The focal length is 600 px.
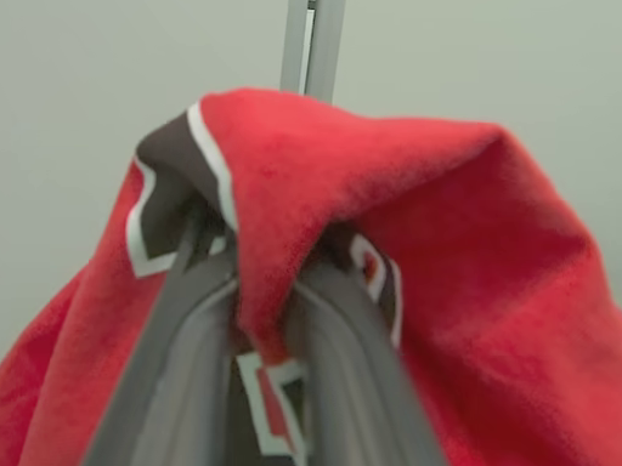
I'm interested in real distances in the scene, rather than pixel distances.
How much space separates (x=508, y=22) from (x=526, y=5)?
43mm

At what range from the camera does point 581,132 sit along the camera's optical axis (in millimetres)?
1117

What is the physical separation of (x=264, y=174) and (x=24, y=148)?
0.625m

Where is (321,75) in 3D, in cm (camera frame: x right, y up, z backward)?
(1.6, 21.4, -79.6)

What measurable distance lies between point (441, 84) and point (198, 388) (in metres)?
0.901

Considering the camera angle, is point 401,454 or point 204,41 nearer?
point 401,454

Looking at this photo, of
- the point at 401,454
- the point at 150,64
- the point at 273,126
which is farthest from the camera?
the point at 150,64

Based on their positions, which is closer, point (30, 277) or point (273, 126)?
point (273, 126)

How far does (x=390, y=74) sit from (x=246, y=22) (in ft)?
0.808

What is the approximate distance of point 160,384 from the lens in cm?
6.6

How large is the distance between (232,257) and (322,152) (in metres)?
0.018

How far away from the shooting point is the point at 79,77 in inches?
24.38

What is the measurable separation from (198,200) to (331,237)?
0.022 metres

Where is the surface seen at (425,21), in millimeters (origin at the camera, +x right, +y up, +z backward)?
(168, 307, -851)

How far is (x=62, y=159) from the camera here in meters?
0.642

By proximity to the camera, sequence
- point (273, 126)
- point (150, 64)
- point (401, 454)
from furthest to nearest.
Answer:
1. point (150, 64)
2. point (273, 126)
3. point (401, 454)

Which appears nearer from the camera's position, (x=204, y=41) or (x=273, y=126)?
(x=273, y=126)

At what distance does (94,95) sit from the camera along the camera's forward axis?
636 millimetres

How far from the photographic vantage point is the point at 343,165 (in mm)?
75

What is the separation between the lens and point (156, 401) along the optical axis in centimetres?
6.4

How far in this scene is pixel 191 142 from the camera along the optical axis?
8.6cm

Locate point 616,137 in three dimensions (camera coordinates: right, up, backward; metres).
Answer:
(0.579, 0.184, -1.176)

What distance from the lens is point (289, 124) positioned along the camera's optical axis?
0.084m
